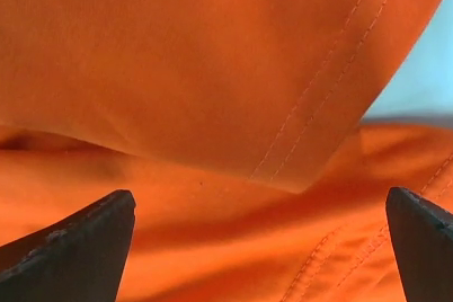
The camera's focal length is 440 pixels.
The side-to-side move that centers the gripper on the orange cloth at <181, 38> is 22 millimetres left.
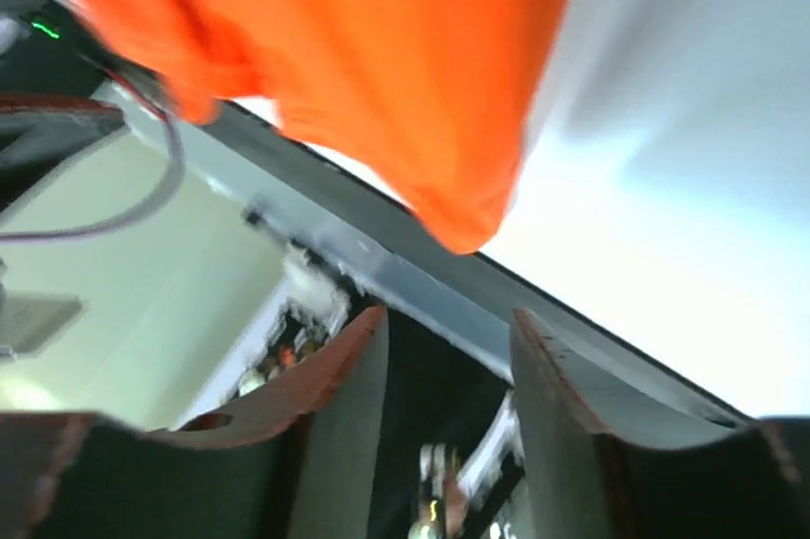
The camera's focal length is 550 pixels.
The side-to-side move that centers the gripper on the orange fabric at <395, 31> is 13 millimetres left.
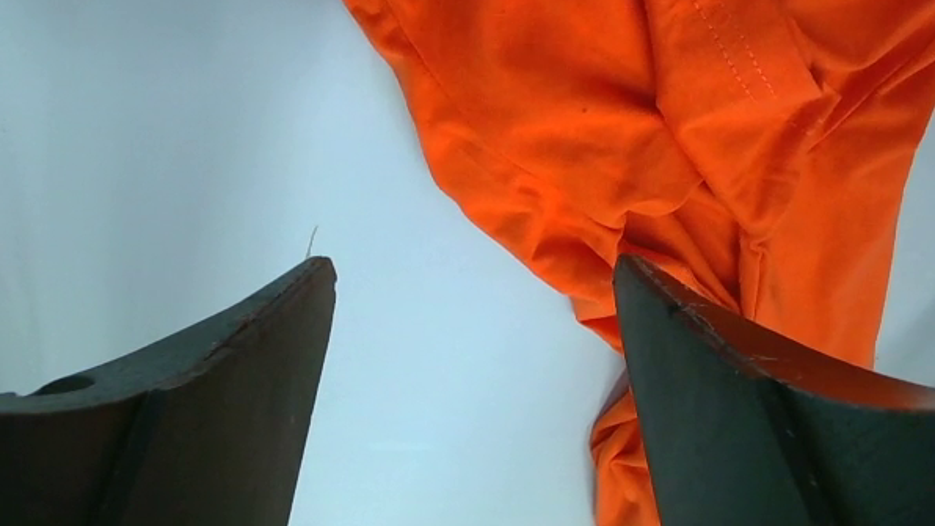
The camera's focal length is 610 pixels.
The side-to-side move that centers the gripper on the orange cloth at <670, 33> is 61 millimetres right.
